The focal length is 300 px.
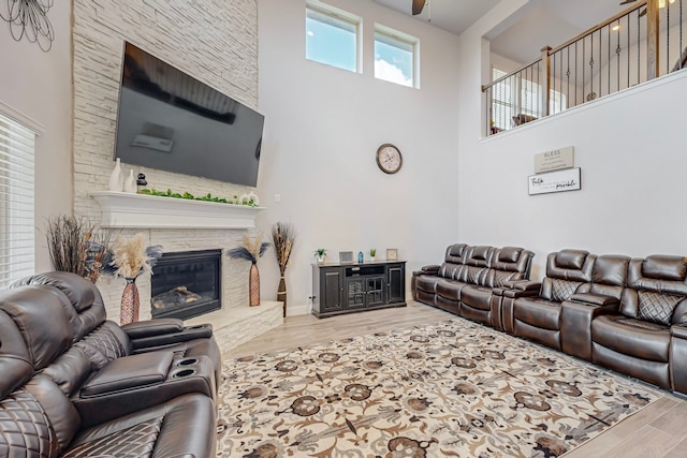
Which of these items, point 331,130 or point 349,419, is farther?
point 331,130

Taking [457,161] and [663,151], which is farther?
[457,161]

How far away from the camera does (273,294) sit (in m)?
4.45

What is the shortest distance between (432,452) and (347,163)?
13.2ft

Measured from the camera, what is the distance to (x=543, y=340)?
3.27m

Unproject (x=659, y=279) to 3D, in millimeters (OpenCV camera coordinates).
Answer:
(3102, 495, 2959)

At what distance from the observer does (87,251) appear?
2.34 meters

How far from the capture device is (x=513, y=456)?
1.71m

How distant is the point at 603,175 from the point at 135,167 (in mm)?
5325

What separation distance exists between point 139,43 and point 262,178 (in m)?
1.98

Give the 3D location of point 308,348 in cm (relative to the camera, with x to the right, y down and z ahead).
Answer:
(-38, 130, 328)

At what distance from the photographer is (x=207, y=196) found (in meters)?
3.51

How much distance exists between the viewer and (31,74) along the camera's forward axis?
2.04 meters

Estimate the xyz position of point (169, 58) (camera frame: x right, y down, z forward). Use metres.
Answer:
(-1.86, -1.82, 3.21)

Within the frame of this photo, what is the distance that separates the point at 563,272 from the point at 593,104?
2203 millimetres

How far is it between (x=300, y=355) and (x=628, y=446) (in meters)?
2.49

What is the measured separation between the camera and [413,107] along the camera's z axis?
557 centimetres

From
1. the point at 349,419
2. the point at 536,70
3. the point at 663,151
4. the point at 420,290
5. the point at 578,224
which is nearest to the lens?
the point at 349,419

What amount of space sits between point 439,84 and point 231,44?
385 centimetres

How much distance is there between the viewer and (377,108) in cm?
523

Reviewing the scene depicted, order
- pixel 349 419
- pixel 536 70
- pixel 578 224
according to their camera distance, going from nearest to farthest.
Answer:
pixel 349 419
pixel 578 224
pixel 536 70

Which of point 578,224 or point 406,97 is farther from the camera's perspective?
point 406,97

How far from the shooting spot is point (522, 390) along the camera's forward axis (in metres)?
2.39
